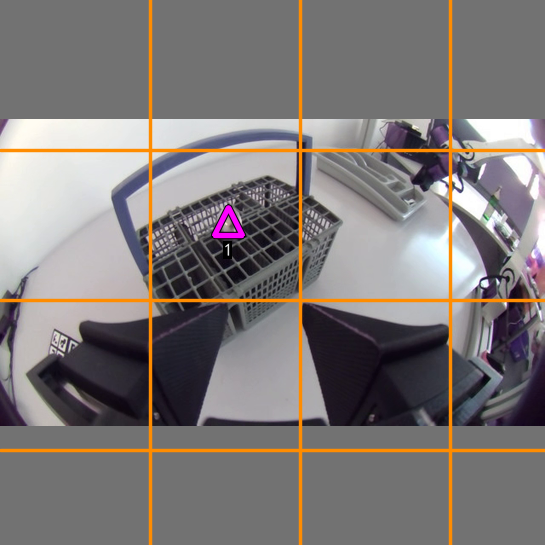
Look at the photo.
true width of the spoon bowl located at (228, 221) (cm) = 2.6
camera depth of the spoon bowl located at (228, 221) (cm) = 17.8
